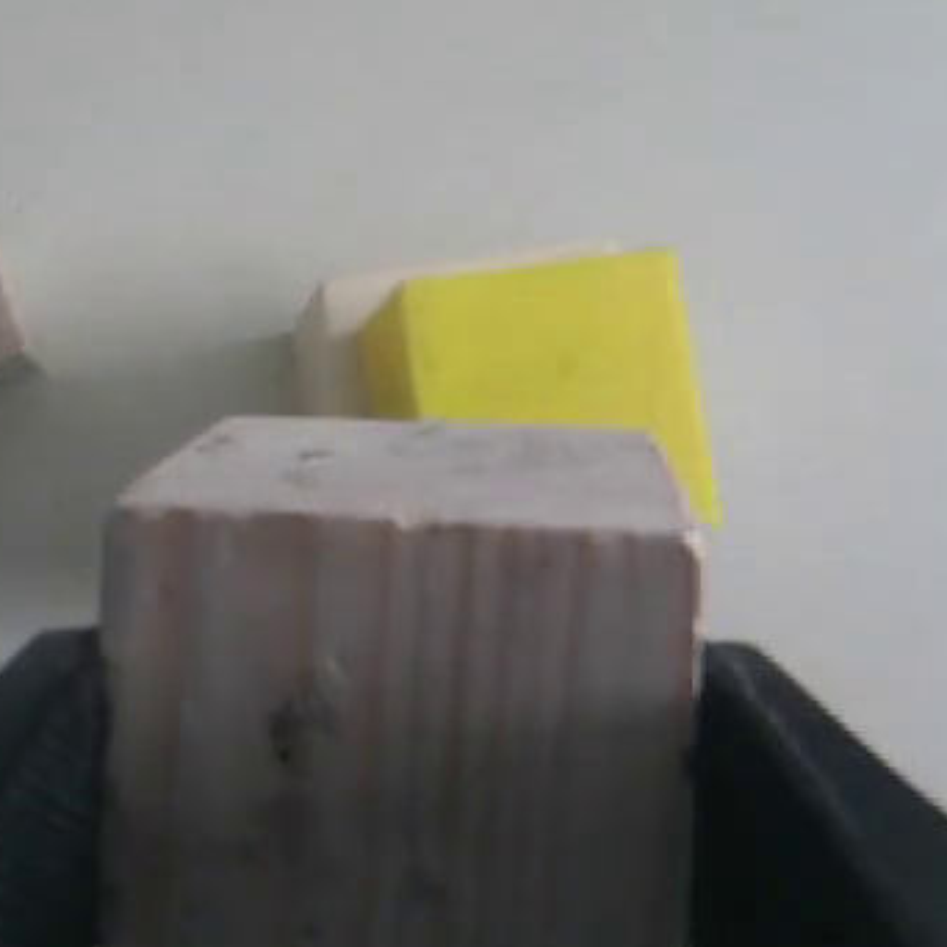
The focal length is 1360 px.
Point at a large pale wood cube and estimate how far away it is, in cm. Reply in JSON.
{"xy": [405, 643], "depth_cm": 10.4}
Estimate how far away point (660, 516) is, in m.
0.107
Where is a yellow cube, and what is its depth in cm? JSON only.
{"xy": [571, 339], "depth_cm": 27.8}
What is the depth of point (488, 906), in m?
0.076
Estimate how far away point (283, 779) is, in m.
0.090
